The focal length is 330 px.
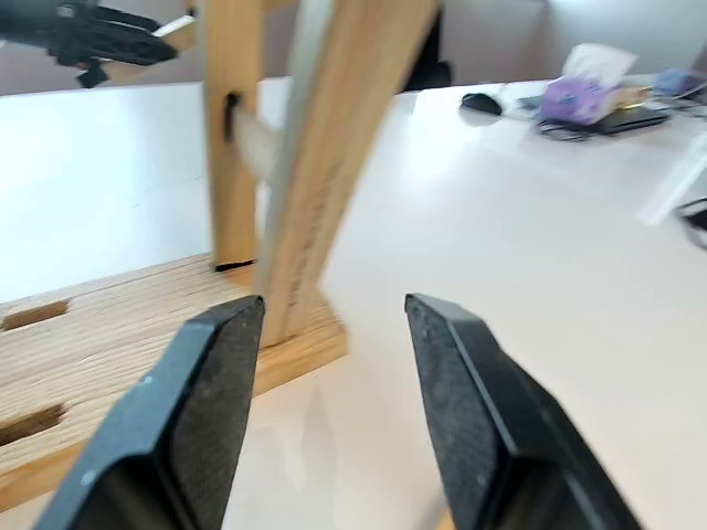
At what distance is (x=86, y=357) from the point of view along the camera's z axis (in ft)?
0.673

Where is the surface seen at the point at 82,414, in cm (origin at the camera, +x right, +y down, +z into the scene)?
(-14.3, 7.0, 17.9)

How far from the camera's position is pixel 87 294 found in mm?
244

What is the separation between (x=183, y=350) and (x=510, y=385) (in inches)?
2.47

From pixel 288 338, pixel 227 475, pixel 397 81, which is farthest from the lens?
pixel 288 338

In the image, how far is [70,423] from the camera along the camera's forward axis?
6.91 inches

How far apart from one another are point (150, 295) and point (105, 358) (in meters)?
0.056

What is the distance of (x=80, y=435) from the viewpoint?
0.564 ft

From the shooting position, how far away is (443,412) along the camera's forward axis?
75mm

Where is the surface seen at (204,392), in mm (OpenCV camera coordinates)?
(-27, 21, 64)

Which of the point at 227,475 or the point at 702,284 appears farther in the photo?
the point at 702,284

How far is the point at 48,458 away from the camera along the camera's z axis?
163 millimetres

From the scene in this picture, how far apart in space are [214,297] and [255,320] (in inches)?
6.64

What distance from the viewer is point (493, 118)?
73.3cm

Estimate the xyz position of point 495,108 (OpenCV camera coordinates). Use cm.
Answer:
(32.9, -39.3, 75.3)

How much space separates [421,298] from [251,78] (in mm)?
195

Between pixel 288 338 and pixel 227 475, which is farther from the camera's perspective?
pixel 288 338

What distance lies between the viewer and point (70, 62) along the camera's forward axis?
272mm

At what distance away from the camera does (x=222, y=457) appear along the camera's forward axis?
7.2 centimetres

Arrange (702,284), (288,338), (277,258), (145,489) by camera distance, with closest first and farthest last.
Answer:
(145,489)
(277,258)
(288,338)
(702,284)

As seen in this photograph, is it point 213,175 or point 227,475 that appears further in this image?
point 213,175

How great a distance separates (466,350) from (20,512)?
23.4 centimetres

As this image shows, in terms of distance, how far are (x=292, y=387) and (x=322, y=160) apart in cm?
15.3
